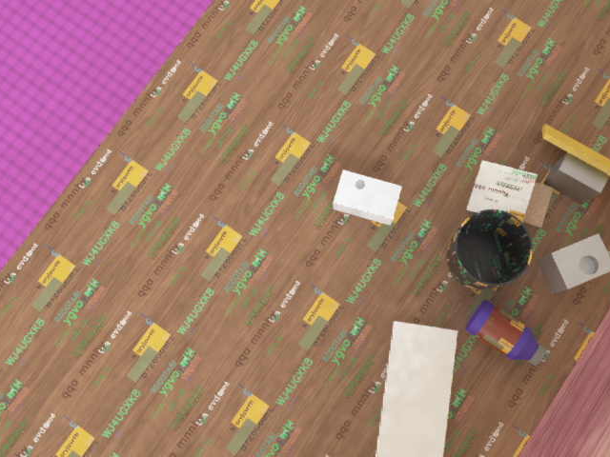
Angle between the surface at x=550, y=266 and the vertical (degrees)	0
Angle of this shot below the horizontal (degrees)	79
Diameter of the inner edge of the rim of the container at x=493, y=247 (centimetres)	10
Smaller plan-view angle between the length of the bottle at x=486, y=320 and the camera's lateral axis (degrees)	34
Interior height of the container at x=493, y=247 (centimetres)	11
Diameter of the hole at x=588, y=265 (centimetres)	3
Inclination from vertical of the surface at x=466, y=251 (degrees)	90
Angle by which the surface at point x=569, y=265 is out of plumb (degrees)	90
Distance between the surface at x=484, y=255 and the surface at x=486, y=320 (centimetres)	12
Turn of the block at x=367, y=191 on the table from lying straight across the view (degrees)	17
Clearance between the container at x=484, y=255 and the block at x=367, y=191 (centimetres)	9
